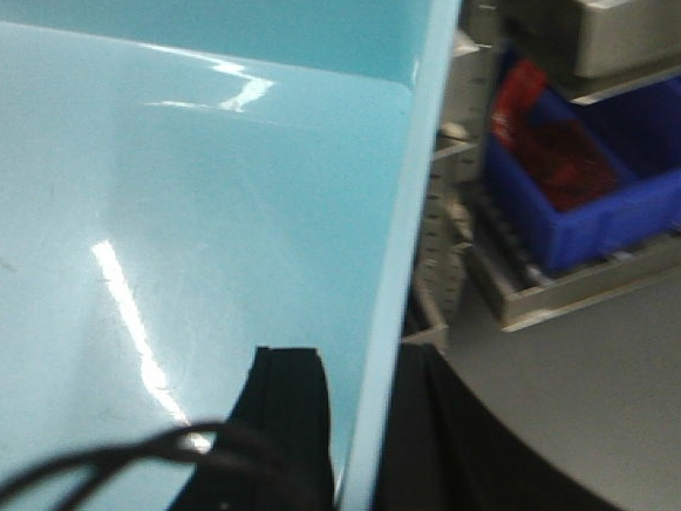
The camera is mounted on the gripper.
I want to know how far the spot at x=0, y=9 is from the spot at x=408, y=258. (in centimetres) Roughly is fine. Say it as you would aloud.
Answer: Nineteen centimetres.
Let me know the depth of the spot at x=547, y=218. (in centimetres) Roughly is fine. Say it as you would aloud.
Answer: Ninety centimetres.
Looking at this photo, would you say the spot at x=226, y=501 is nearer to the camera than the spot at x=0, y=9?
Answer: Yep.
Check: the spot at x=320, y=496 nearer than 3.8 centimetres to camera?
Answer: Nope.
Can you tell if the spot at x=408, y=258 is closer to the camera than the spot at x=171, y=69?
Answer: Yep.
please estimate depth for the spot at x=264, y=133
(in centimetres) Roughly is fine. Say it as you would aloud.
Answer: Twenty-two centimetres.
I need the actual distance from the spot at x=547, y=218 to the spot at x=264, y=133, not the on-screen one. (in centimetres) Roughly is fine. Say it as you would aloud.
Answer: Seventy-seven centimetres.
